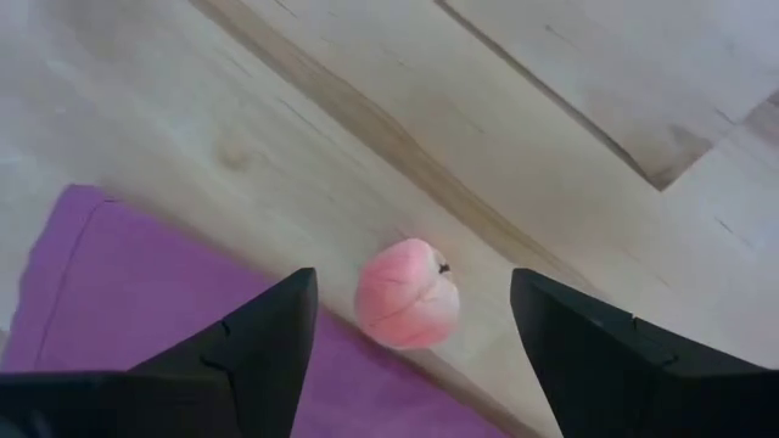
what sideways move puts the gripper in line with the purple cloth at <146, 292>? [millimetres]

Roughly 104 millimetres left for the purple cloth at <146, 292>.

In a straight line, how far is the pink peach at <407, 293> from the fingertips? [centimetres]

0.9 centimetres.

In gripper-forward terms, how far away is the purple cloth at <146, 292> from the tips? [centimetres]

Estimated 3.5 centimetres.

